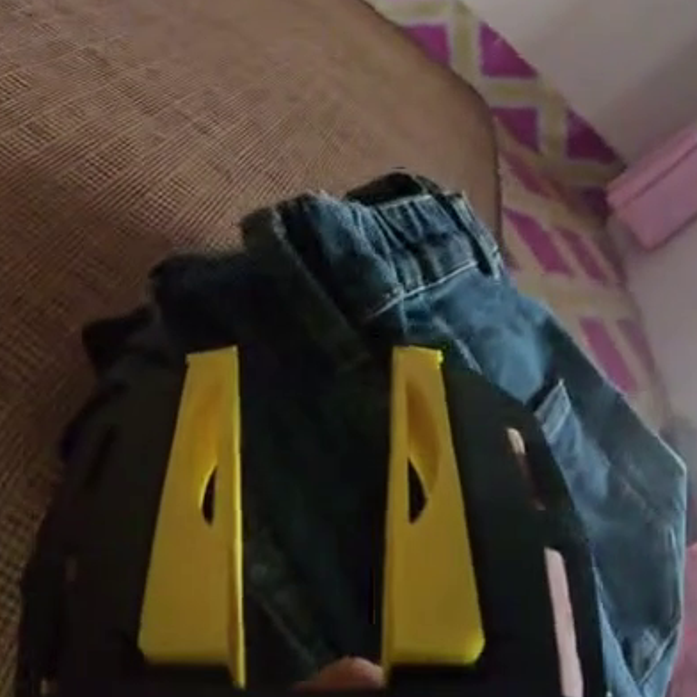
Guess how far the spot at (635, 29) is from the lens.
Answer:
By my estimate, the spot at (635, 29) is 1.416 meters from the camera.
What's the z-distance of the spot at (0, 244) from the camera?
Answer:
The distance from the camera to the spot at (0, 244) is 0.353 meters.
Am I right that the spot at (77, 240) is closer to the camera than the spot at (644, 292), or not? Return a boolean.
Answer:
true
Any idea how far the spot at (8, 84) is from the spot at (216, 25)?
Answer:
The real-world distance between the spot at (8, 84) and the spot at (216, 25) is approximately 0.464 meters.
